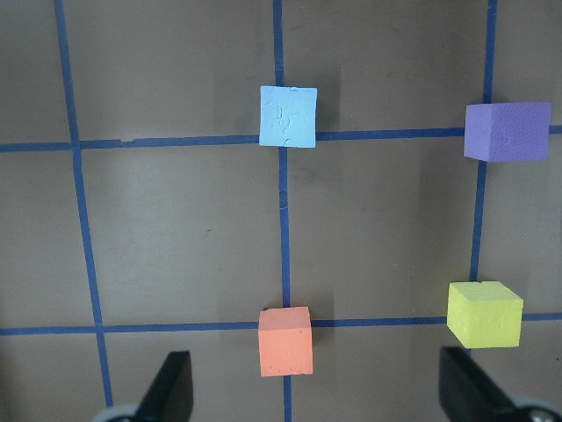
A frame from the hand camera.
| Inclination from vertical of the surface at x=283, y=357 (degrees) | 88 |
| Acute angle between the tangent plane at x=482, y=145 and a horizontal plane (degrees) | 89 |
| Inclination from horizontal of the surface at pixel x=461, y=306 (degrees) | 89 |
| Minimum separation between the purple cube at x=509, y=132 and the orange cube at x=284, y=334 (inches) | 10 |
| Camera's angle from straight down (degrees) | 13 |
